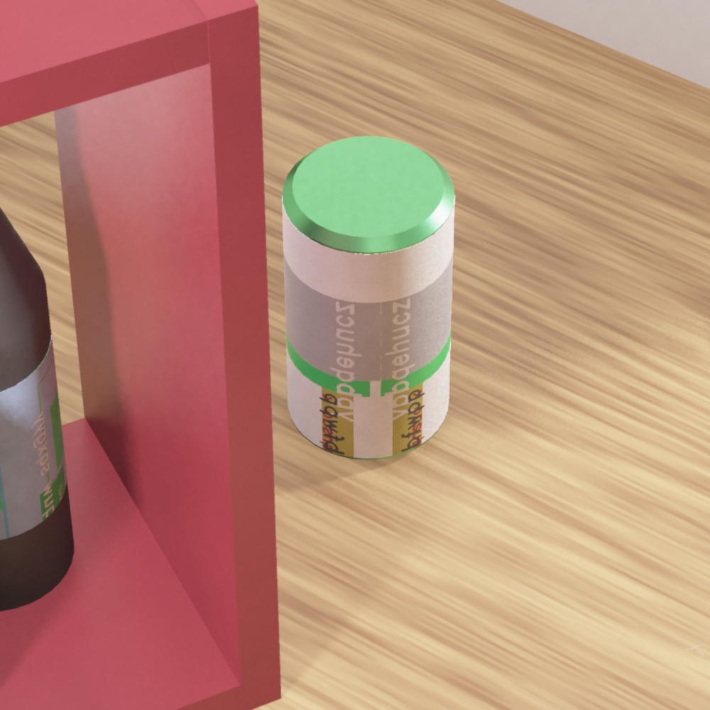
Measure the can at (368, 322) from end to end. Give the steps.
Real size ~ 13.3 cm
Opposite edges: (368, 136), (368, 459)
Size in pixels = 459 - 136 = 323 px
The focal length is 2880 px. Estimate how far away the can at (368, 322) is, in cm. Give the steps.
Depth = focal length * real size / size in pixels = 2880 * 13.3 / 323 = 118.6 cm
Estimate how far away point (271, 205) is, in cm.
127.3
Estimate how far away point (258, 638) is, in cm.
104.7
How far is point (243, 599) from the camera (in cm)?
102.8
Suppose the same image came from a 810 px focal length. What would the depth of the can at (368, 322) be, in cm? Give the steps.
Depth = focal length * real size / size in pixels = 810 * 13.3 / 323 = 33.4 cm
